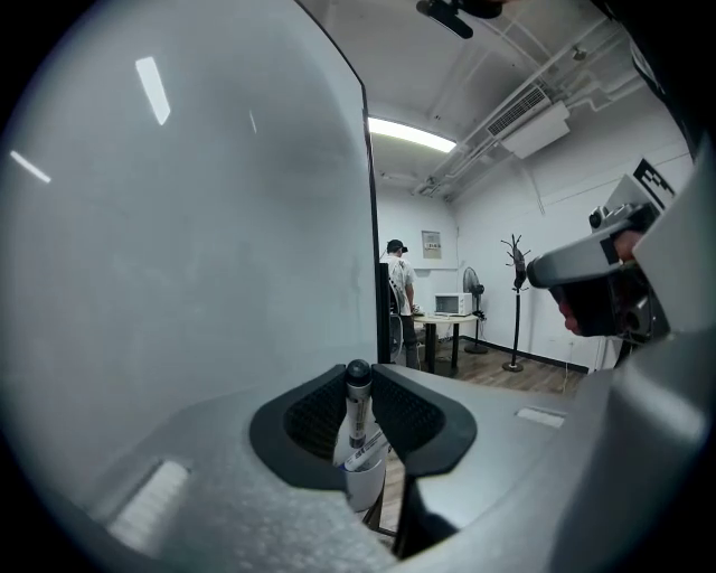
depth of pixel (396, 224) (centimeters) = 322.9
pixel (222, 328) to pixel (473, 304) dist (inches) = 120.1
